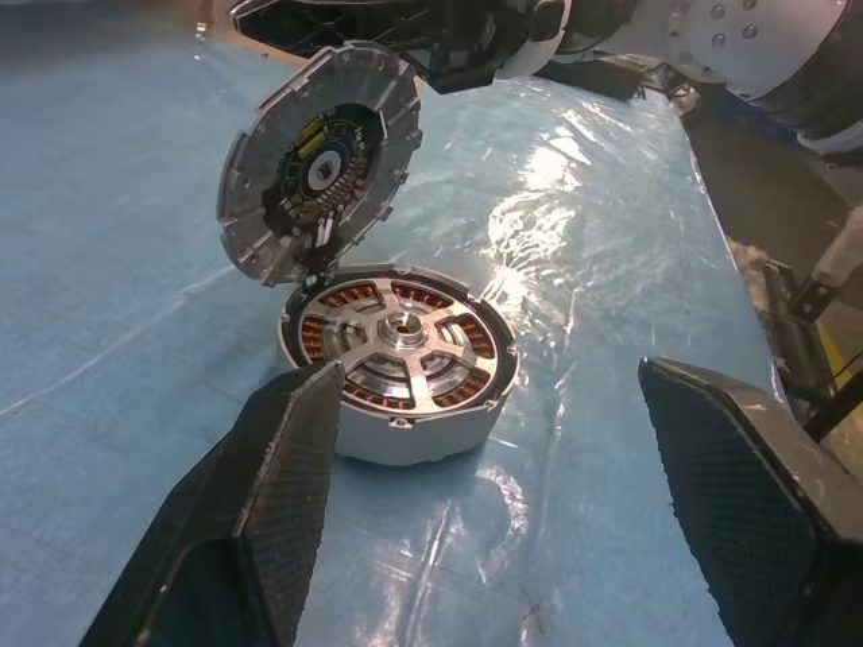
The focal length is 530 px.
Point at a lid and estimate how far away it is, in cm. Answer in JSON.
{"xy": [316, 171], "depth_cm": 18.0}
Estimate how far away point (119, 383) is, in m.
0.196
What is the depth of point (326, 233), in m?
0.201
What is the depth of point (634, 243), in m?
0.397
